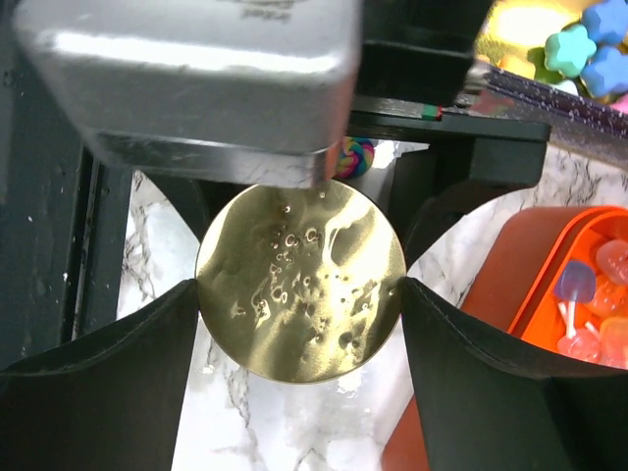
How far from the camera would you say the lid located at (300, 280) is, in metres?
About 0.147 metres.

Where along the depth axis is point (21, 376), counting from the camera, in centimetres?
About 5.9 centimetres.

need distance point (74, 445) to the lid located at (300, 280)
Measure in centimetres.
About 8.9 centimetres.

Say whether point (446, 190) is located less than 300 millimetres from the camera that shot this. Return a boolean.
True

